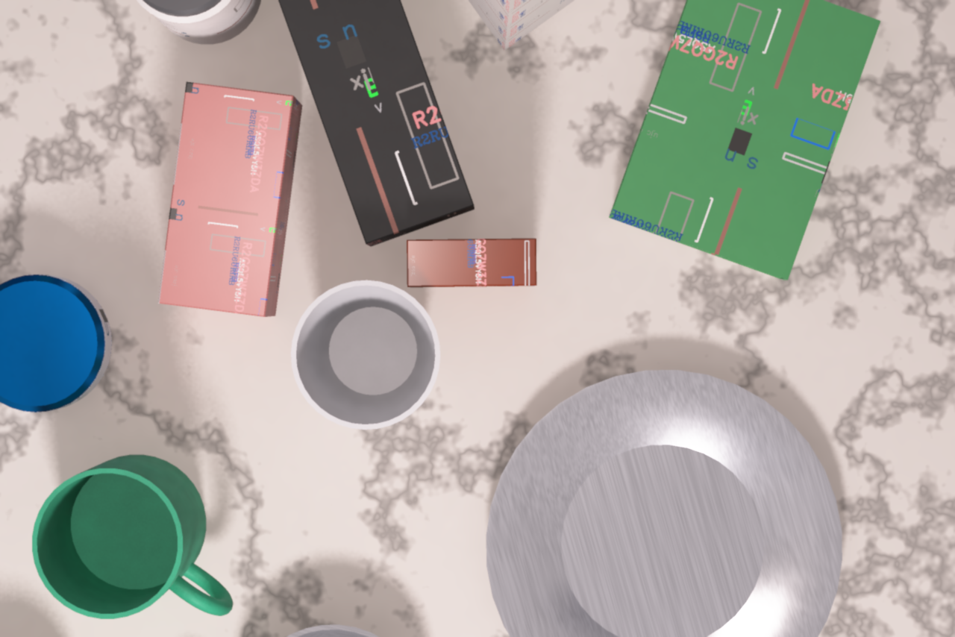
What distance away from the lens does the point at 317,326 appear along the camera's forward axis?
4.551 feet

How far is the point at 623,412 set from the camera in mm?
1434

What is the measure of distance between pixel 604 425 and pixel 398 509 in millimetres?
140

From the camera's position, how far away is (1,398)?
1.412 m

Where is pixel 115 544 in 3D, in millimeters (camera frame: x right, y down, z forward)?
(-227, 142, 1443)

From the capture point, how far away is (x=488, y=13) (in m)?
1.372

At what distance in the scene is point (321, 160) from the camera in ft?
4.738

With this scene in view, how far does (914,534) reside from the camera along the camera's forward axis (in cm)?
144.7

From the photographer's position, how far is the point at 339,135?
137.6 cm

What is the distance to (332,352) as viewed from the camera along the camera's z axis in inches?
56.75

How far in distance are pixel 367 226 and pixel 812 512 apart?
1.087ft

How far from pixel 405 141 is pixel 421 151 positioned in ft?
0.038

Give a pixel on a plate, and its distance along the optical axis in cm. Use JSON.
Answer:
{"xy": [664, 517], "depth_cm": 144.2}

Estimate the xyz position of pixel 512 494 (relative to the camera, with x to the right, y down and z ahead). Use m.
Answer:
(0.022, 0.110, 1.432)

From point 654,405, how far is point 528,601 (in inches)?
5.73
